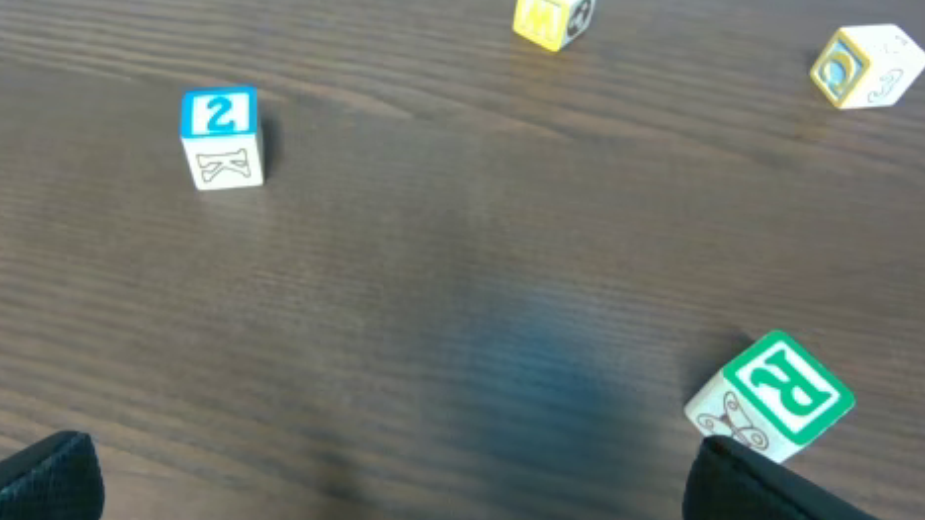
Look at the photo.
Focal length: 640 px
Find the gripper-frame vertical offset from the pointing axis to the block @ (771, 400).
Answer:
0.054 metres down.
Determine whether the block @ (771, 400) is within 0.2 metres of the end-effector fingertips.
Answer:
Yes.
